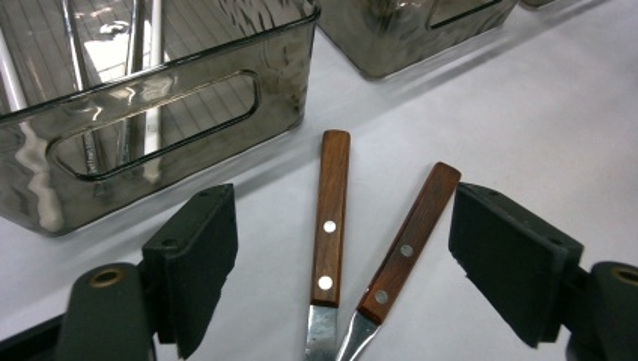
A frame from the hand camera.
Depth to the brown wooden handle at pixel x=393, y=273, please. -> 0.156 m
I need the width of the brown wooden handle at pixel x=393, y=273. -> 0.014 m
